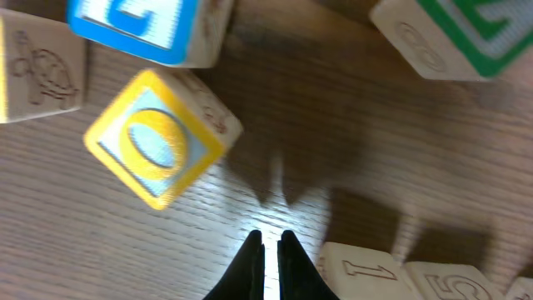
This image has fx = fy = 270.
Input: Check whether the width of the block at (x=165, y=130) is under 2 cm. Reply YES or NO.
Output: NO
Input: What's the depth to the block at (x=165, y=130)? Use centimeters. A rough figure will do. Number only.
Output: 7
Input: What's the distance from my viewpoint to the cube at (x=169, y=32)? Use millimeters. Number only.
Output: 65
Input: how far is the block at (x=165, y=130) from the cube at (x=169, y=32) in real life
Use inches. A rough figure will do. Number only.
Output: 1
